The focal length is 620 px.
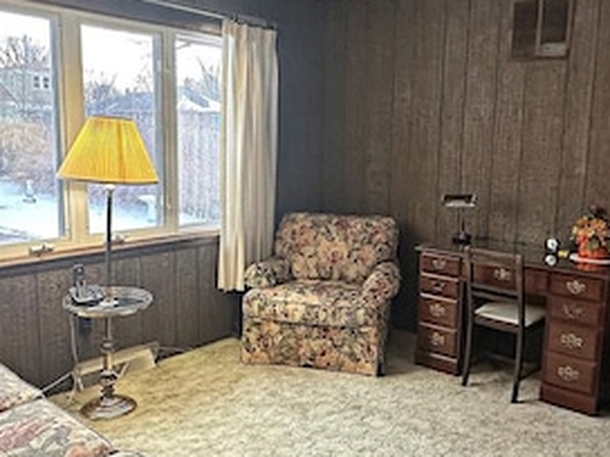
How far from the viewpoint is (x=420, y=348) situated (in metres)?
3.95

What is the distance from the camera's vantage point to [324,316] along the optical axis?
376 cm

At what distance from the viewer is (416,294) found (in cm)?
444

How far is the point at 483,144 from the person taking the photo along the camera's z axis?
3957 mm

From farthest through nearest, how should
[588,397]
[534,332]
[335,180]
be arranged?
[335,180] → [534,332] → [588,397]

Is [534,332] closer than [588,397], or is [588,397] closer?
[588,397]

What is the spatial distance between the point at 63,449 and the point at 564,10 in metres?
3.39

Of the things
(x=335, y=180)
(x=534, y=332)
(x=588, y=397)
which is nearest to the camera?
(x=588, y=397)

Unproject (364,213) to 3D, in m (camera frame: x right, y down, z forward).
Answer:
(0.47, -0.11, 4.68)

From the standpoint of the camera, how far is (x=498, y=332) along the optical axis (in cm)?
396

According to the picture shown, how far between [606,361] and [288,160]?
2.56 metres

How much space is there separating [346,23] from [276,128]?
38.8 inches

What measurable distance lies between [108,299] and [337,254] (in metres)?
1.60

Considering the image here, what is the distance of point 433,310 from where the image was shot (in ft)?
12.6

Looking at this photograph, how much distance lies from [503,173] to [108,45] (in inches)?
98.7

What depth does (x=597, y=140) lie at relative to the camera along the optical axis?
3.47m

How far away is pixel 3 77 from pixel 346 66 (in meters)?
2.35

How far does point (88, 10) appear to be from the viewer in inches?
135

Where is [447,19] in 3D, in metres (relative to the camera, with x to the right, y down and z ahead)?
(0.97, -1.40, 4.04)

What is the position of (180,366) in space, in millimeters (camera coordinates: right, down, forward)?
(-750, 854, 3902)

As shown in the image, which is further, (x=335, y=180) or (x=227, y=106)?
(x=335, y=180)

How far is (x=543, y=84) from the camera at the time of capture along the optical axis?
144 inches
